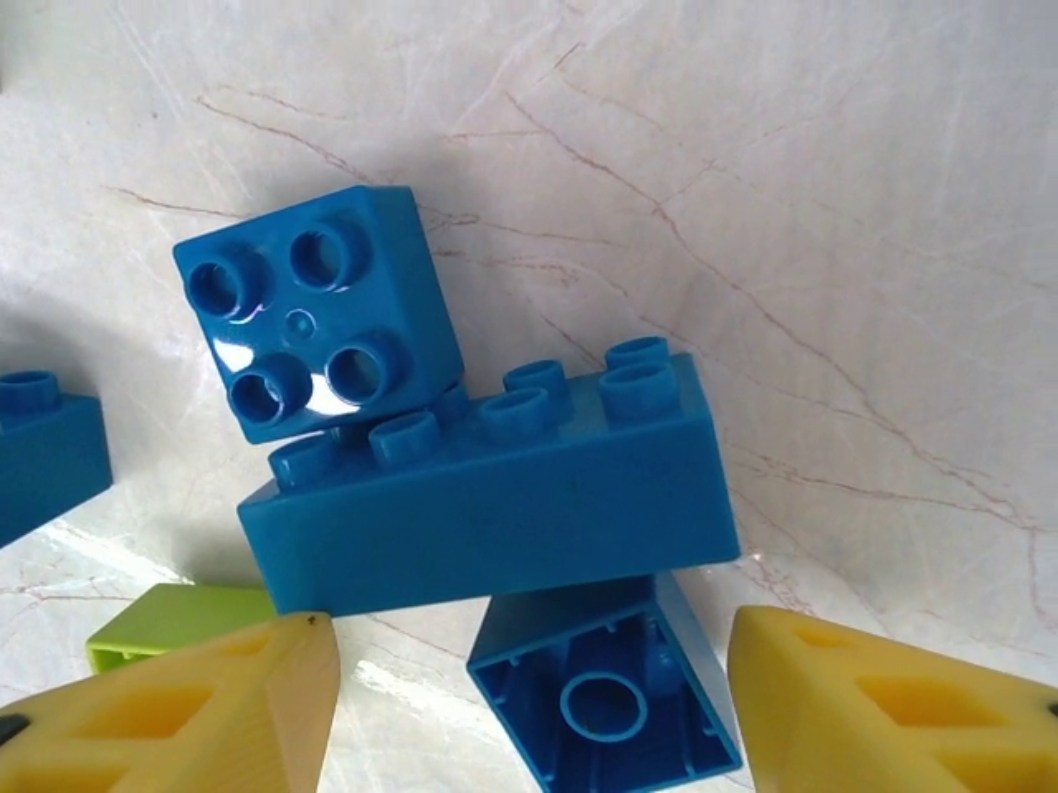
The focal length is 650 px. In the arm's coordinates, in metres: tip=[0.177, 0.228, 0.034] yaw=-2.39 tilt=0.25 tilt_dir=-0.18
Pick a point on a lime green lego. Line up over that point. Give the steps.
Lime green lego: at (174, 615)
Going straight down, the gripper lands at: (531, 643)
Offset right in the picture ~ -0.068 m
Offset up in the picture ~ -0.009 m, ignoring height (the point only appears above the landing spot because of the viewpoint)
Picture right, in the arm's axes = (cos(yaw), sin(yaw)) = (cos(-2.39), sin(-2.39)) = (-0.731, -0.683)
Picture up, in the arm's axes = (-sin(yaw), cos(yaw)) = (0.683, -0.731)
Move = offset right * picture right + offset up * picture up = -0.068 * (-0.731, -0.683) + (-0.009) * (0.683, -0.731) = (0.044, 0.053) m
Goal = tip + move = (0.177, 0.228) + (0.044, 0.053) = (0.221, 0.281) m
Length of the move = sqrt(0.044**2 + 0.053**2) = 0.069 m
Lined up already (within 0.02 m)? 0.069 >= 0.02, so no
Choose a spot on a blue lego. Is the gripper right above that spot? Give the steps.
Blue lego: at (318, 301)
Going straight down, the gripper lands at: (531, 643)
Offset right in the picture ~ -0.030 m
Offset up in the picture ~ 0.049 m
Picture right, in the arm's axes = (cos(yaw), sin(yaw)) = (cos(-2.39), sin(-2.39)) = (-0.731, -0.683)
Picture up, in the arm's axes = (-sin(yaw), cos(yaw)) = (0.683, -0.731)
Move = offset right * picture right + offset up * picture up = -0.030 * (-0.731, -0.683) + 0.049 * (0.683, -0.731) = (0.055, -0.015) m
Goal = tip + move = (0.177, 0.228) + (0.055, -0.015) = (0.232, 0.213) m
Length of the move = sqrt(0.055**2 + (-0.015)**2) = 0.057 m
Lined up (within 0.02 m)? 0.057 >= 0.02, so no
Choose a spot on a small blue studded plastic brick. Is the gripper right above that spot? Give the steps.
Small blue studded plastic brick: at (53, 438)
Going straight down, the gripper lands at: (531, 643)
Offset right in the picture ~ -0.088 m
Offset up in the picture ~ 0.023 m
Picture right, in the arm's axes = (cos(yaw), sin(yaw)) = (cos(-2.39), sin(-2.39)) = (-0.731, -0.683)
Picture up, in the arm's axes = (-sin(yaw), cos(yaw)) = (0.683, -0.731)
Move = offset right * picture right + offset up * picture up = -0.088 * (-0.731, -0.683) + 0.023 * (0.683, -0.731) = (0.080, 0.043) m
Goal = tip + move = (0.177, 0.228) + (0.080, 0.043) = (0.257, 0.271) m
Length of the move = sqrt(0.080**2 + 0.043**2) = 0.091 m
Lined up (within 0.02 m)? 0.091 >= 0.02, so no
